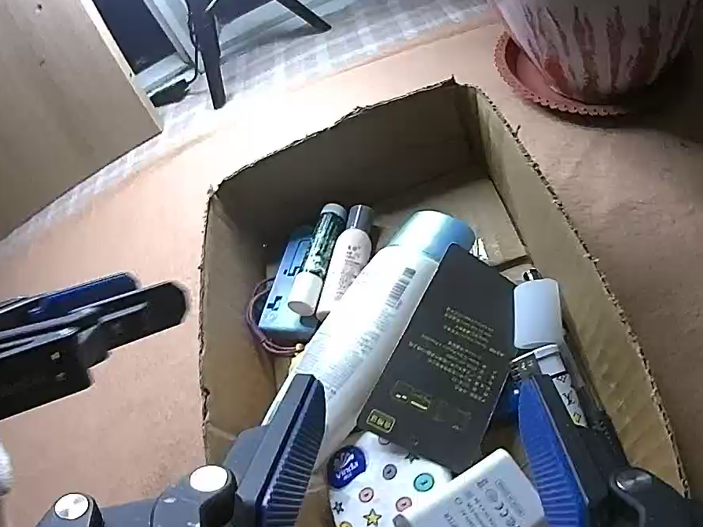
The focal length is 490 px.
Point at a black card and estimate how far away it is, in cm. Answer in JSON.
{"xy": [444, 361], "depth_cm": 20.8}
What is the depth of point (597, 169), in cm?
28.3
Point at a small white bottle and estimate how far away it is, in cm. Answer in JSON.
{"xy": [344, 258], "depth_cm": 26.6}
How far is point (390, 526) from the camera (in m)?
0.172
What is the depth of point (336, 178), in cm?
29.2
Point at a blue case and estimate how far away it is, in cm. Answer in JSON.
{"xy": [283, 296], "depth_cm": 27.4}
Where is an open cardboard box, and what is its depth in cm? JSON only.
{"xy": [501, 139], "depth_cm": 24.7}
